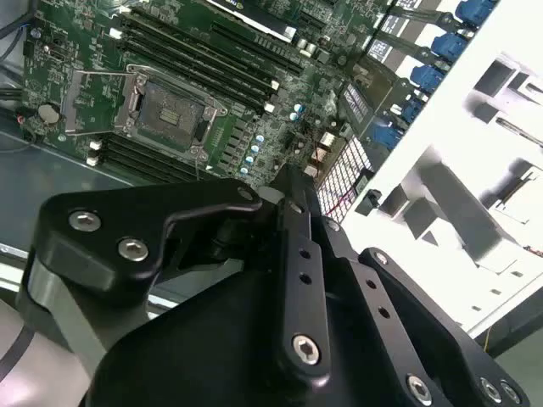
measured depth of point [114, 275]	6.4 centimeters
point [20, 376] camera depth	36.7 centimeters
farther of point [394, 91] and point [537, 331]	point [537, 331]
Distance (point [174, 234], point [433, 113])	15.6 centimeters
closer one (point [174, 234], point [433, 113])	point [174, 234]
